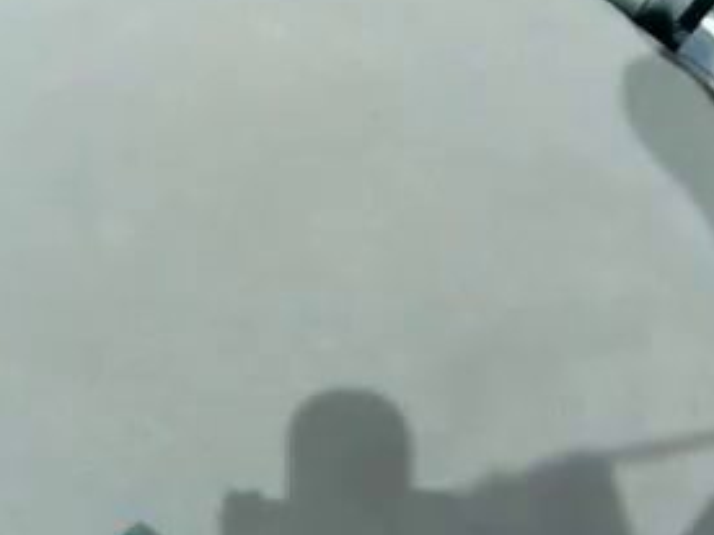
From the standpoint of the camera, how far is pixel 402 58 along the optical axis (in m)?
0.41

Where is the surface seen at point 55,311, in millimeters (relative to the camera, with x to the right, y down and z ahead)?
(-194, 21, 317)

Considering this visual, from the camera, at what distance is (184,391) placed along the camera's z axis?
30.4cm

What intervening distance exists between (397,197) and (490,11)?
8.85 inches

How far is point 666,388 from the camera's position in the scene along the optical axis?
0.33 m

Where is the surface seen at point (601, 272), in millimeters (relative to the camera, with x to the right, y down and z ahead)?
(168, -2, 354)

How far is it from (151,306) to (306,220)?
0.11m

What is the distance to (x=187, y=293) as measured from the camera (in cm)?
32.7

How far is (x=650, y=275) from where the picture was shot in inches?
14.06

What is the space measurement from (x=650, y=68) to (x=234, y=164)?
38.4 cm

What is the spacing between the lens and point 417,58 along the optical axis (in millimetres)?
414

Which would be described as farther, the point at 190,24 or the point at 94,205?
the point at 190,24

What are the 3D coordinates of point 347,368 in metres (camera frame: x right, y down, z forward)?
(-0.005, 0.059, 0.316)

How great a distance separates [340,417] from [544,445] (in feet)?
0.41

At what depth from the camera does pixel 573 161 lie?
1.270 feet

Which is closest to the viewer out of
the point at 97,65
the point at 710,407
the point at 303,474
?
the point at 303,474

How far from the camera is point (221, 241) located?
34.2 centimetres

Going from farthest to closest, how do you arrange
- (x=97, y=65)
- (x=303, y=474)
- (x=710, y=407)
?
(x=97, y=65)
(x=710, y=407)
(x=303, y=474)

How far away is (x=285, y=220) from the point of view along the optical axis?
1.148 ft

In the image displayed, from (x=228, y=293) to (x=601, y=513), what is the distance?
0.27m

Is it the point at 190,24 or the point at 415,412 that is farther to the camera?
the point at 190,24

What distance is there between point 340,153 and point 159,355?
7.03 inches

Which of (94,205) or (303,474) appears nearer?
(303,474)
